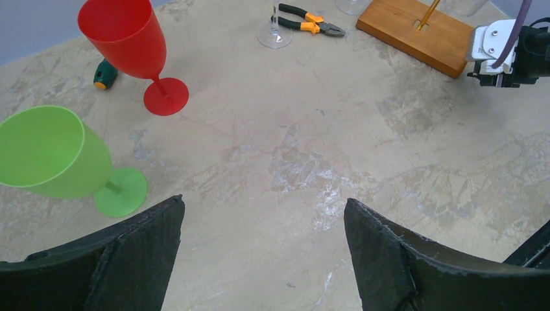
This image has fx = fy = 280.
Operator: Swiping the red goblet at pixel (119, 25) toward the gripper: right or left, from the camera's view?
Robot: right
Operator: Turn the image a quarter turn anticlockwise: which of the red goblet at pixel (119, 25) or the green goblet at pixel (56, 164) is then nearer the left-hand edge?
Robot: the red goblet
